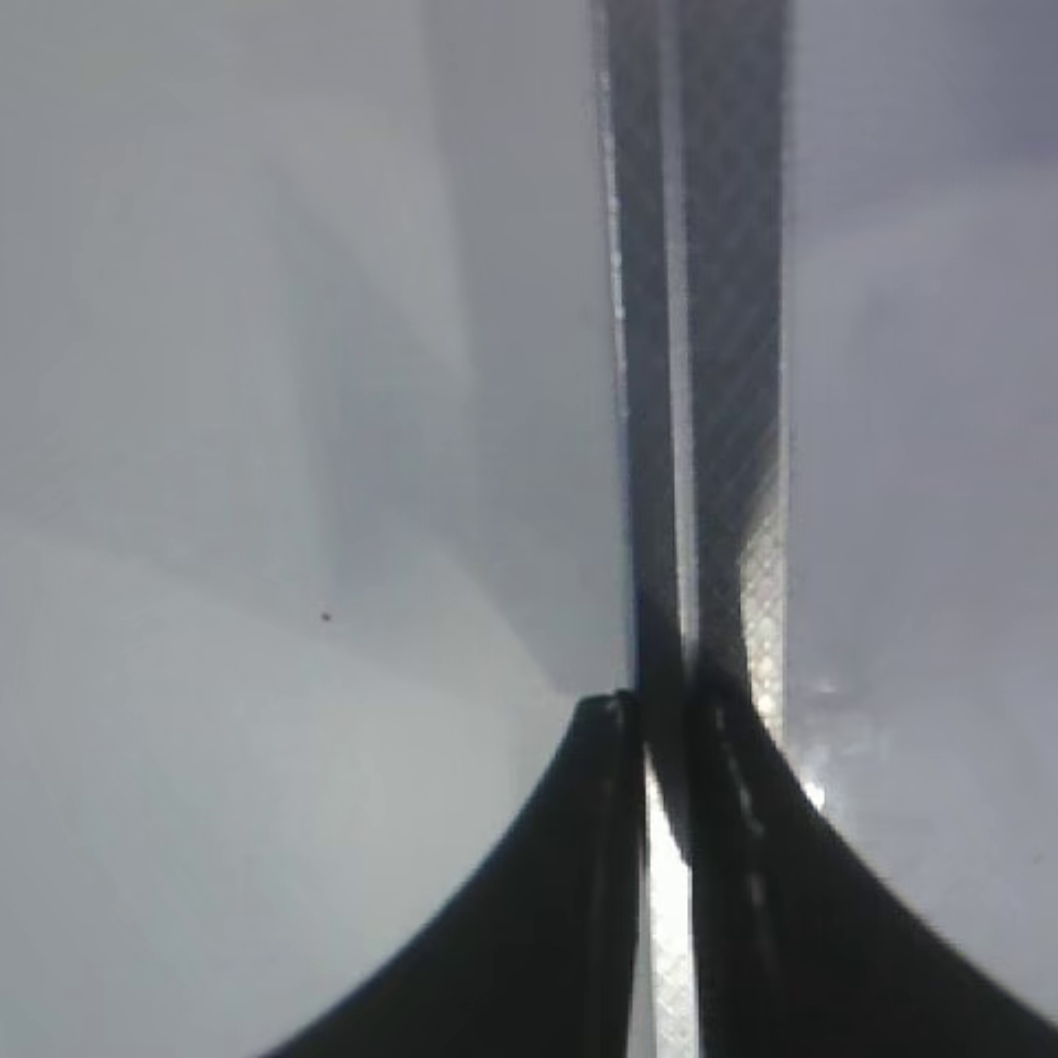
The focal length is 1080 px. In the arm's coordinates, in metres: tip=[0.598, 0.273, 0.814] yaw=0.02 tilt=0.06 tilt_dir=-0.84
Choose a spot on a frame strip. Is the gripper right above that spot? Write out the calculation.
Frame strip: pixel (710, 333)
Going straight down, the gripper lands at: (667, 769)
Offset right in the image ≈ 0.004 m
Offset up in the image ≈ 0.052 m
Image right, in the arm's axes = (cos(yaw), sin(yaw)) = (cos(0.02), sin(0.02)) = (1.000, 0.020)
Image up, in the arm's axes = (-sin(yaw), cos(yaw)) = (-0.020, 1.000)
Move = offset right * image right + offset up * image up = 0.004 * (1.000, 0.020) + 0.052 * (-0.020, 1.000) = (0.003, 0.052) m
New position = tip + move = (0.598, 0.273) + (0.003, 0.052) = (0.601, 0.325) m
Distance to move = sqrt(0.003^2 + 0.052^2) = 0.052 m
Lined up (within 0.02 m)? 0.052 >= 0.02, so no
